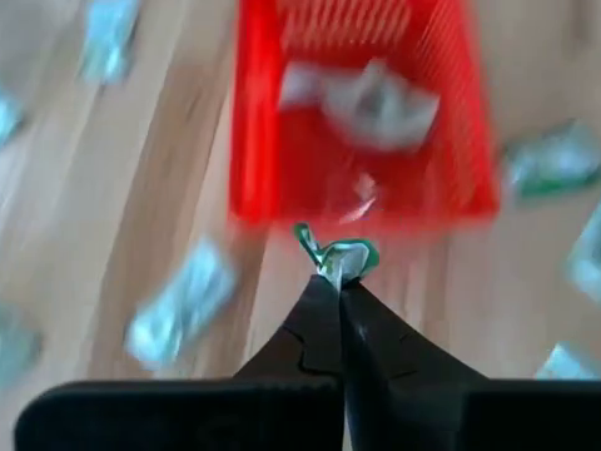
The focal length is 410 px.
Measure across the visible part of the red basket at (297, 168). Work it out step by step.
Real size ≈ 11.4 cm
Edges: (233, 114), (485, 114)
Size in pixels = 485 - 233 = 252 px
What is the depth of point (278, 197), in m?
0.232
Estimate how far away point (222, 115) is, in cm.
25.5
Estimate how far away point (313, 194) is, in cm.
23.2
